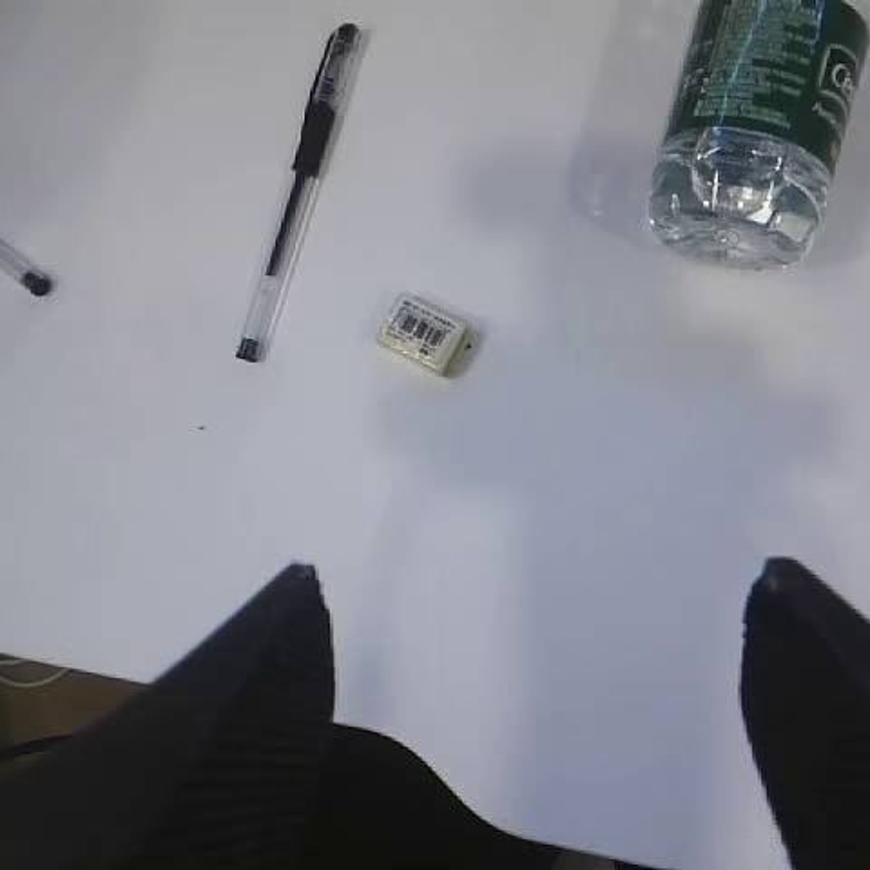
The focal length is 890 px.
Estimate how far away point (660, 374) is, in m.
0.336
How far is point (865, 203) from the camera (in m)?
0.332
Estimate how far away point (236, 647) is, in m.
0.092
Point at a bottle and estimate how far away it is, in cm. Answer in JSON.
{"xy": [744, 173], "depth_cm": 28.8}
